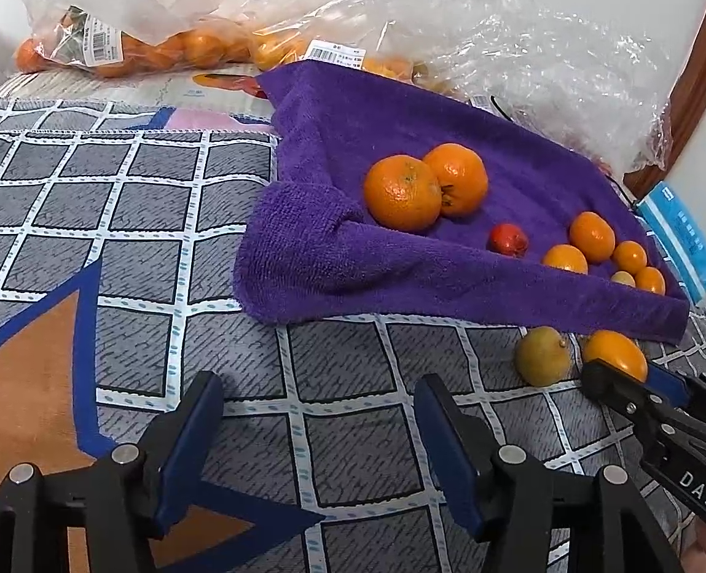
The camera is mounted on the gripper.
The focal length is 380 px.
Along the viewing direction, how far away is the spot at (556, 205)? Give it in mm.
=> 298 mm
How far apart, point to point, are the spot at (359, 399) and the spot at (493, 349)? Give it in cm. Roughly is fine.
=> 8 cm
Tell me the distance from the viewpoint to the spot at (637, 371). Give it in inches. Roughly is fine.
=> 6 in
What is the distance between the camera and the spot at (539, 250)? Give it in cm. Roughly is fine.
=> 24 cm
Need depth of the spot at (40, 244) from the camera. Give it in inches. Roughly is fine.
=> 5 in
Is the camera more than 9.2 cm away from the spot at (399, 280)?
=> yes
